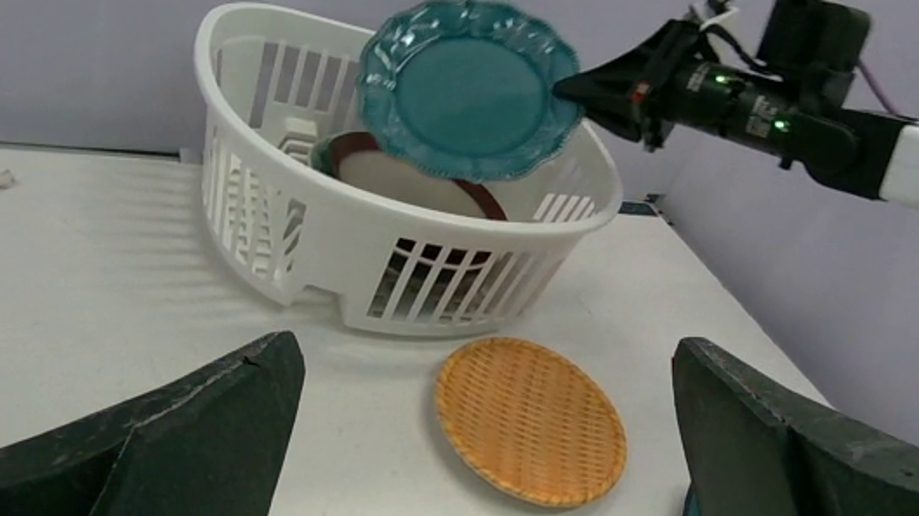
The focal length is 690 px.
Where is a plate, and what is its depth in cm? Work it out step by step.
Location: (457, 75)
Edges: (360, 97), (551, 85)
Apparent size = √((551 - 360)² + (97 - 85)²) = 191 px
Physical size ≈ 17.3 cm
Distance from the camera = focal length × physical size / apparent size = 690 × 17.3 / 191 = 62.5 cm
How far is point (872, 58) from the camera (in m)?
0.856
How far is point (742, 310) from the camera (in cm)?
93.1
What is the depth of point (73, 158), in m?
0.637
